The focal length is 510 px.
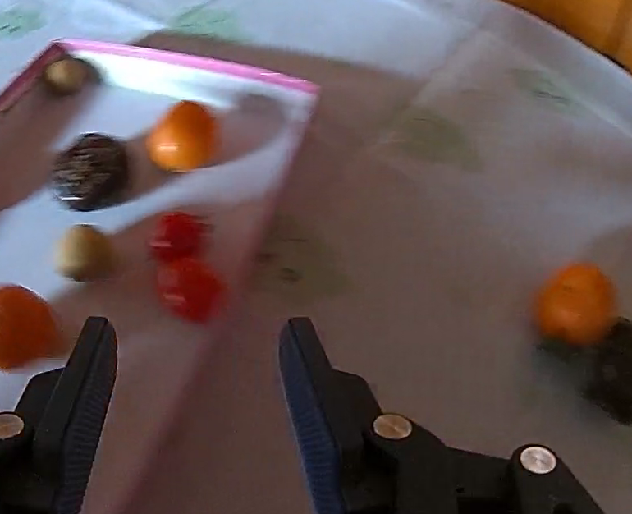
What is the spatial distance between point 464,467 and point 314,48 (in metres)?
0.310

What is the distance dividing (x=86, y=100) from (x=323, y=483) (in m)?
0.294

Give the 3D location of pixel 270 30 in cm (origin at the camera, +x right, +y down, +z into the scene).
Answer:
(-2.8, -16.4, 34.1)

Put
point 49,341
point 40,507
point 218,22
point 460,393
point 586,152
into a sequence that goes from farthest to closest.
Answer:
point 218,22
point 586,152
point 460,393
point 49,341
point 40,507

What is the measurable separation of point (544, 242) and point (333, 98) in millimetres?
156

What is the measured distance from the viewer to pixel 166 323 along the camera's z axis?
0.220 meters

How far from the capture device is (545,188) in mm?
287

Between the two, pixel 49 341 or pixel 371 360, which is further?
pixel 371 360

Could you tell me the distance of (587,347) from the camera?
0.237 meters

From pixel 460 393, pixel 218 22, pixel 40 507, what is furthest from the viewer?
pixel 218 22

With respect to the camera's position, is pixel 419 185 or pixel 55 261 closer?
pixel 55 261

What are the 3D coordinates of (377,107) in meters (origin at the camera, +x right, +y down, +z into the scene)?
(0.041, -0.091, 0.307)

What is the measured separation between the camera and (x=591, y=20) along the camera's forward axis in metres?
0.371

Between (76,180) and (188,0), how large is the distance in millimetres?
213

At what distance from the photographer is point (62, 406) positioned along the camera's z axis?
0.080 meters

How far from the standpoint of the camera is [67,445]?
2.87 inches

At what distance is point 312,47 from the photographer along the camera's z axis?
333 mm

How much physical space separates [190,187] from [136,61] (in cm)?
9.9

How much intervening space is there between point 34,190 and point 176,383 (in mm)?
142

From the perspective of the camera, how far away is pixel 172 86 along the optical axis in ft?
0.958

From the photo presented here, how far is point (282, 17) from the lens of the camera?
35.1 cm

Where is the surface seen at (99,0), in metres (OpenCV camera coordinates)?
(-0.178, -0.220, 0.362)

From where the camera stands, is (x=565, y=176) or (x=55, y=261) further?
(x=565, y=176)
